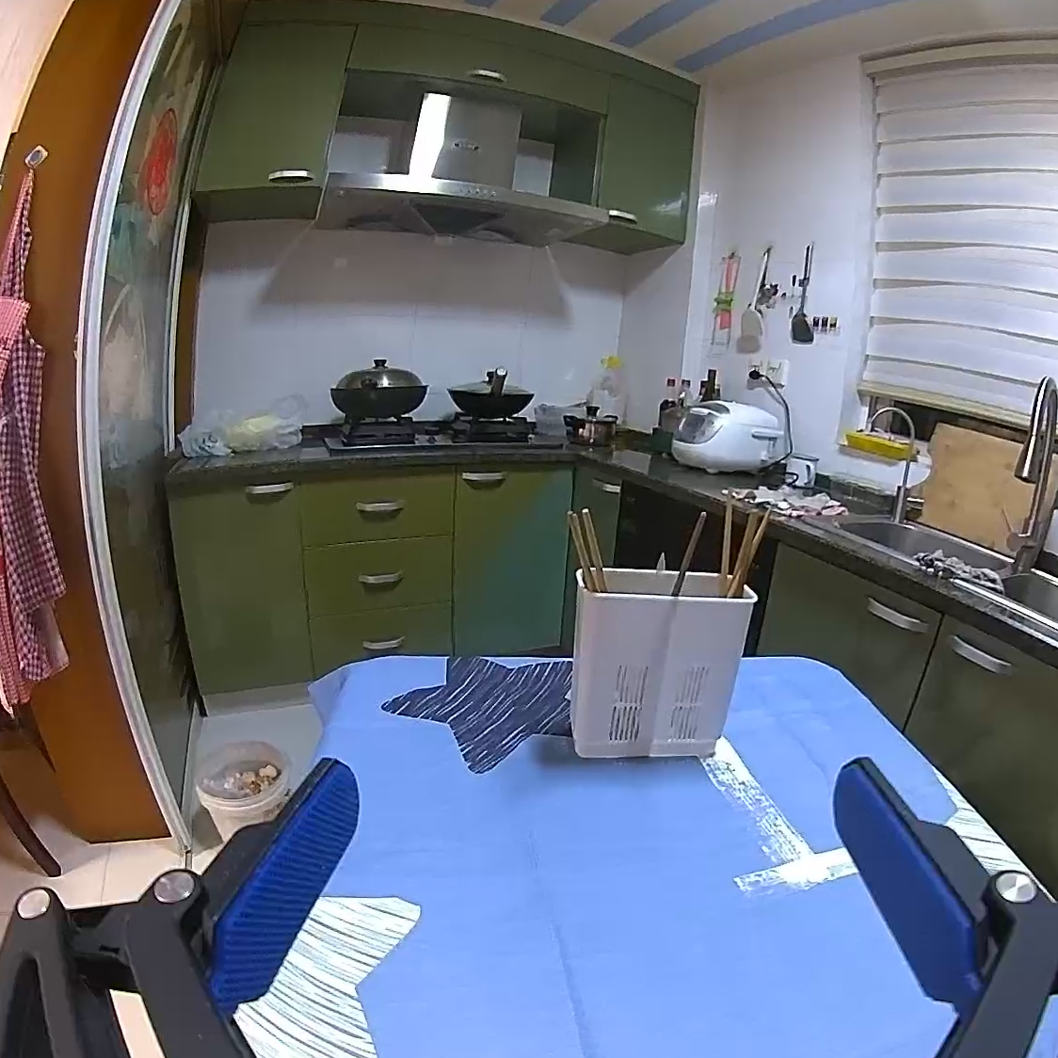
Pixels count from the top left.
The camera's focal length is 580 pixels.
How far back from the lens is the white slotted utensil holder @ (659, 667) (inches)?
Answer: ~18.6 in
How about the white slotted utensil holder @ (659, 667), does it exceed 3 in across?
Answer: Yep
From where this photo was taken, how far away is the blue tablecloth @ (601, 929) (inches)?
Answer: ~13.0 in
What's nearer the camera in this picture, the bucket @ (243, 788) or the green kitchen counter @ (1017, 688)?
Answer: The green kitchen counter
